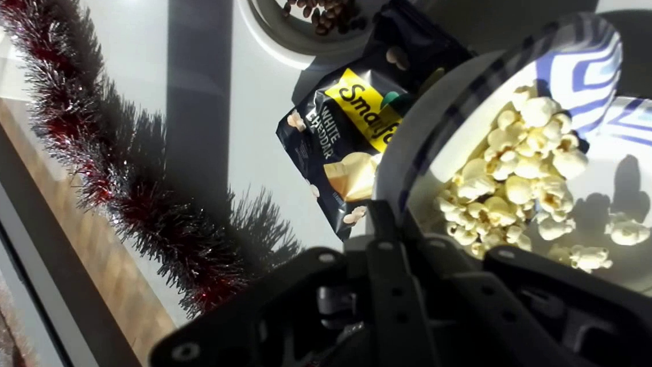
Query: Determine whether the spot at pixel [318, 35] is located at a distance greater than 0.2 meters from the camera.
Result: Yes.
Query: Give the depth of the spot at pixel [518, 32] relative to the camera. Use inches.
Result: The spot at pixel [518, 32] sits about 11.9 inches away.
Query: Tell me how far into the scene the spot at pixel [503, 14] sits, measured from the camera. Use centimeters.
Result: About 30.8 centimeters.
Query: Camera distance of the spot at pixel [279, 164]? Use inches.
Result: I'd estimate 16.6 inches.
